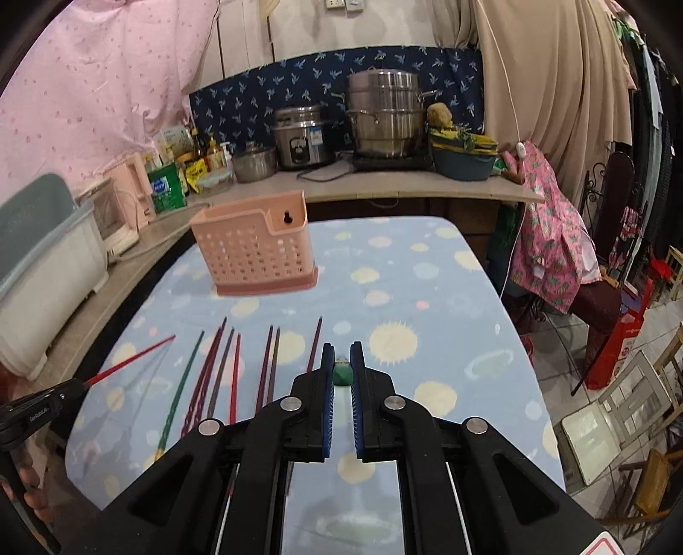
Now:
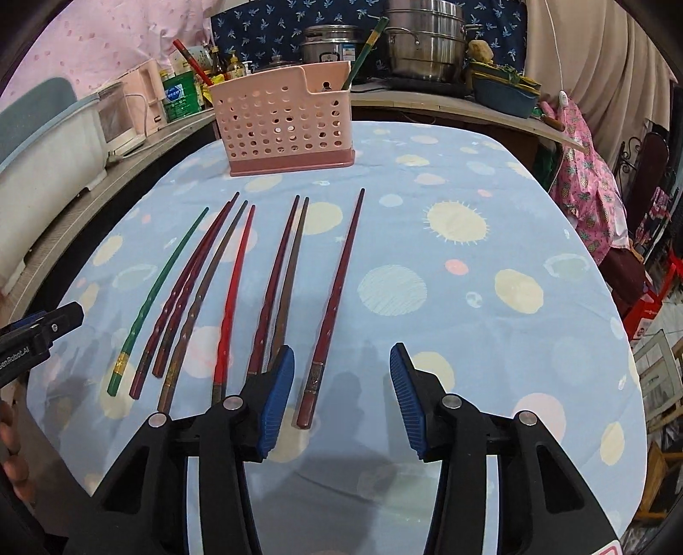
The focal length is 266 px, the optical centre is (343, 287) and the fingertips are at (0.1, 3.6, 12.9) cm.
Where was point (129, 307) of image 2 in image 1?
[156, 414]
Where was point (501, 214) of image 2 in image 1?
[434, 325]
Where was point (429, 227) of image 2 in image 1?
[369, 351]
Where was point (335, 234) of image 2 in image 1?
[299, 363]
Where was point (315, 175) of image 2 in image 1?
[284, 301]
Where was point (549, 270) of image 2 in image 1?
[468, 374]
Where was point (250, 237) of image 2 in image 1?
[239, 365]
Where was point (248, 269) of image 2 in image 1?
[241, 393]
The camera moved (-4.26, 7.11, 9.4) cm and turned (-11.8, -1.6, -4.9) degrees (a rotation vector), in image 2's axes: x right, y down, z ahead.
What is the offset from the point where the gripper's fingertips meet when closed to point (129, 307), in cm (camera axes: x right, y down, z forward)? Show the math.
In image 1: (156, 414)
Lens distortion: too large to triangulate
Estimated depth ≈ 19.7 cm
Right of the camera ≈ -20.9 cm
Down from the camera ≈ 2.0 cm
Offset = (right, down, depth) - fingertips = (-20.9, 2.0, 19.7) - (0.1, 3.6, 12.9) = (-21.0, -1.6, 6.8) cm
Is that point where the fingertips would close? no
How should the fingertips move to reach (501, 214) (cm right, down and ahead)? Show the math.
In image 1: (434, 325)
Lens distortion: too large to triangulate
Estimated depth ≈ 24.2 cm
Right of the camera ≈ 17.1 cm
Down from the camera ≈ -7.8 cm
Offset = (right, down, depth) - fingertips = (17.1, -7.8, 24.2) - (0.1, 3.6, 12.9) = (17.0, -11.4, 11.3) cm
Is that point where the fingertips would close? no
